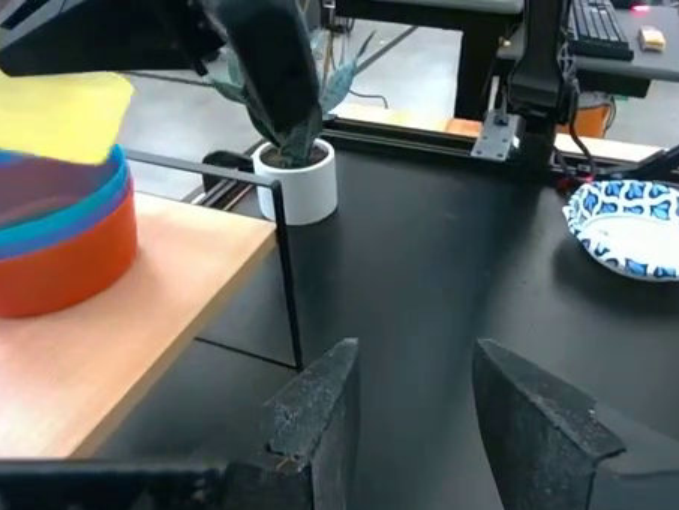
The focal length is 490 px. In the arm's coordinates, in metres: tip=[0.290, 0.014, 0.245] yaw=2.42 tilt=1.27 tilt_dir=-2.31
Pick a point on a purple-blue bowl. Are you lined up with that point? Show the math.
Purple-blue bowl: pixel (2, 189)
Spot straight below the gripper: below the picture
Gap right in the picture ≈ -0.238 m
Gap up in the picture ≈ 0.194 m
Picture right, in the arm's axes = (cos(yaw), sin(yaw)) = (cos(2.42), sin(2.42)) = (-0.751, 0.661)
Picture up, in the arm's axes = (-sin(yaw), cos(yaw)) = (-0.661, -0.751)
Move = gap right × picture right + gap up × picture up = -0.238 × (-0.751, 0.661) + 0.194 × (-0.661, -0.751) = (0.051, -0.303) m
Target = tip + move = (0.290, 0.014) + (0.051, -0.303) = (0.341, -0.289) m
Length of the move = √(0.051² + (-0.303)²) = 0.307 m
Lined up (within 0.02 m)? 0.307 ≥ 0.02, so no
